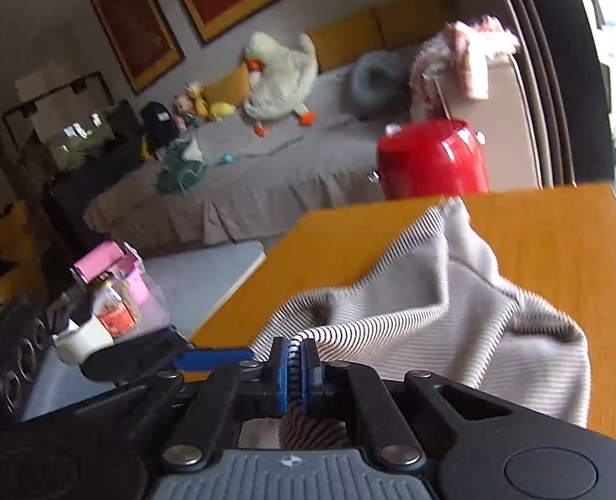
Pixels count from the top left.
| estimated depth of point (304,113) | 6.0 feet |
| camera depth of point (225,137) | 7.2 feet |
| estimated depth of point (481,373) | 0.8 feet |
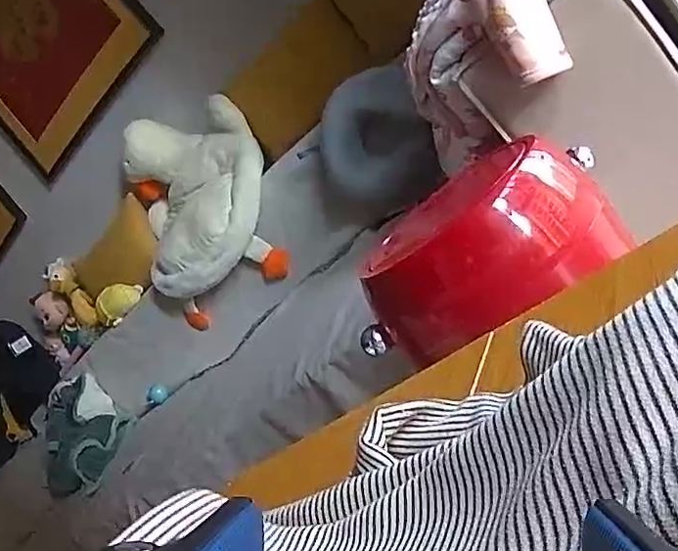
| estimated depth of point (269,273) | 6.0 feet |
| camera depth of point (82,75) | 6.9 feet |
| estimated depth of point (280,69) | 5.9 feet |
